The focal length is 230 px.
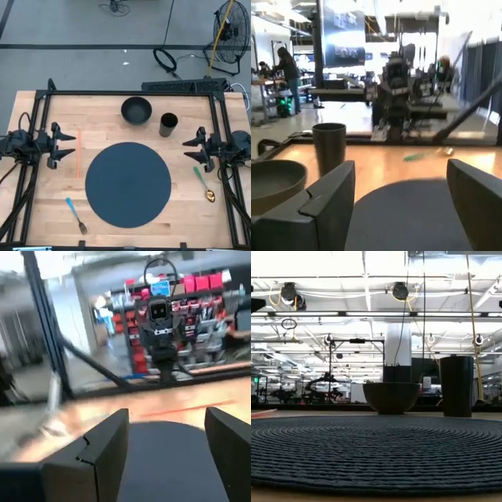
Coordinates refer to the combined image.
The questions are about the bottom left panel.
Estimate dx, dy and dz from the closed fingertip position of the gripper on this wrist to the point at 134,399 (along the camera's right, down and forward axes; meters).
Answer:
(0.010, 0.053, 0.611)

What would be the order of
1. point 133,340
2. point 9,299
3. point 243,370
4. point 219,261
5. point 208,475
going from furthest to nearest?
point 9,299 → point 219,261 → point 133,340 → point 243,370 → point 208,475

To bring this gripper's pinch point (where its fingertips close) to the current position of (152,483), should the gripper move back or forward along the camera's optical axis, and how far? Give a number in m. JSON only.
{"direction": "forward", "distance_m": 0.234}

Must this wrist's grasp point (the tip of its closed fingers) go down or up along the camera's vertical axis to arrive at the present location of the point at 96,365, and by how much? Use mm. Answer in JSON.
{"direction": "up", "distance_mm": 56}

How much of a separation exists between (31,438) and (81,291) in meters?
4.82

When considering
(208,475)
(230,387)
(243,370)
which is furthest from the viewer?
(243,370)

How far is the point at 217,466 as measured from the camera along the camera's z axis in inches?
3.49

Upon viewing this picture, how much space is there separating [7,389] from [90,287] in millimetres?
4483

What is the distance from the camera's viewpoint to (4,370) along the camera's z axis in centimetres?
84.8

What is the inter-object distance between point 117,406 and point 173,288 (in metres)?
1.82

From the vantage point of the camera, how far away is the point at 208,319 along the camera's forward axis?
2.16 meters

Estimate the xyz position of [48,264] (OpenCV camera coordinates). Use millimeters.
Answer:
(-1595, -2339, 4855)

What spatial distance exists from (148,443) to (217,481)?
0.531ft

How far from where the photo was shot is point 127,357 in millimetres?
2903

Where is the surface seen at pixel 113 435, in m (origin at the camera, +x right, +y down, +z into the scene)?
(-0.004, 0.019, 0.075)

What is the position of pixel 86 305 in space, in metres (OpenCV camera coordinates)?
(-0.834, -1.525, 4.960)

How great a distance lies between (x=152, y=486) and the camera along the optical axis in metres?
0.34

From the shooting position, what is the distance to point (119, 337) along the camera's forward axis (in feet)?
9.48

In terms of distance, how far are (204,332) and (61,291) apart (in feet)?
12.40

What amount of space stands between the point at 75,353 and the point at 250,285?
4.26 meters

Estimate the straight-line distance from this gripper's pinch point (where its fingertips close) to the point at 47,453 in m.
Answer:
0.46

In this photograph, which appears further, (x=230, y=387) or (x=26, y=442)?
(x=230, y=387)

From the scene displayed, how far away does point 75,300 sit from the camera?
16.365 feet

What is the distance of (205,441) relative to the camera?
0.41 metres

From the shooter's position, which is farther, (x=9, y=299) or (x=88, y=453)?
(x=9, y=299)

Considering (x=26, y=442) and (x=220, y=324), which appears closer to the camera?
(x=26, y=442)

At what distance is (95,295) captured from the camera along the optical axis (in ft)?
16.10
